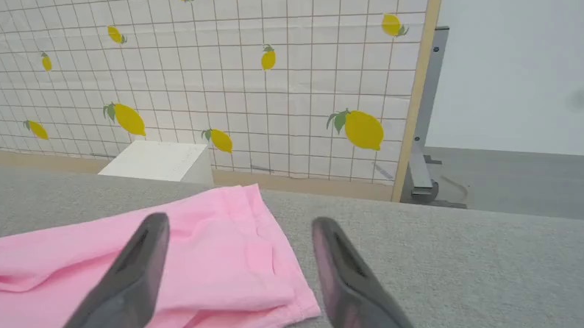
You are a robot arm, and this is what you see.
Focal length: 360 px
Question: How far would I have to move to get from the white box located at x=158, y=162 to the surface at x=137, y=158 in a straight line? Answer in a sentence.
Answer: The straight-line distance between the white box located at x=158, y=162 and the surface at x=137, y=158 is 7.1 cm.

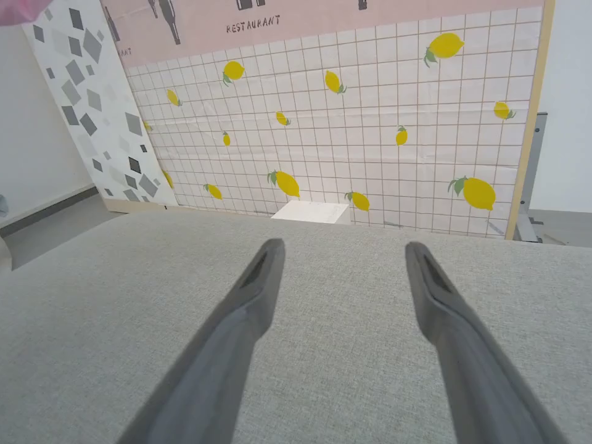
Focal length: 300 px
Question: How far would I have to move to get from the surface at x=350, y=211 to the surface at x=101, y=415 in a straight line? Answer in a sentence.
Answer: The straight-line distance between the surface at x=350, y=211 and the surface at x=101, y=415 is 82.5 cm.

